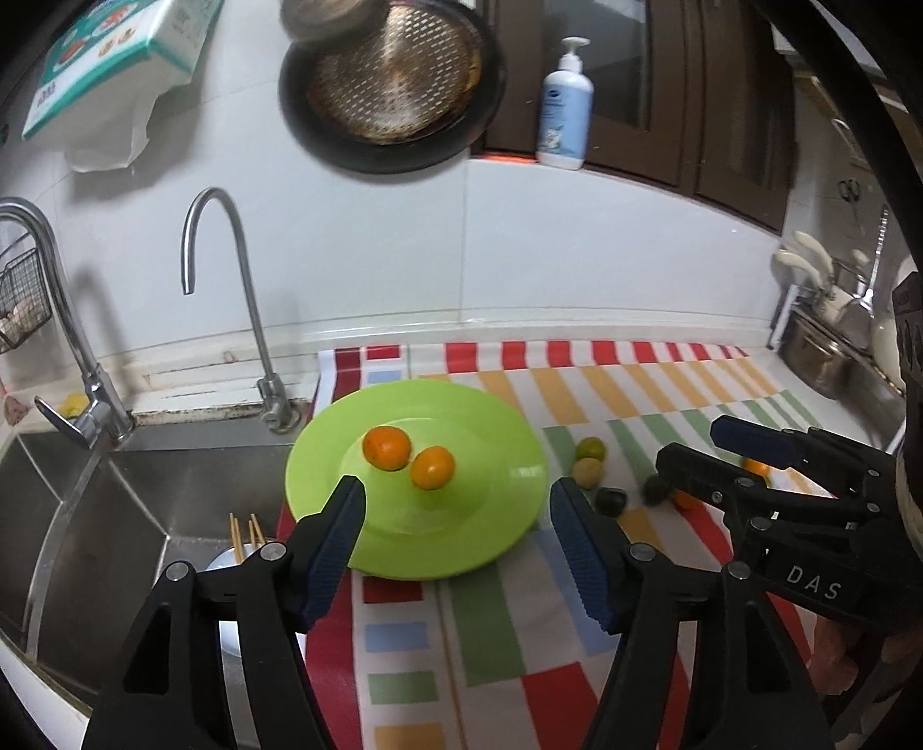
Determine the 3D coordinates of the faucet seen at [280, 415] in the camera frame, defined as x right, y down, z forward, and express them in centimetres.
(-18.0, 2.3, 33.0)
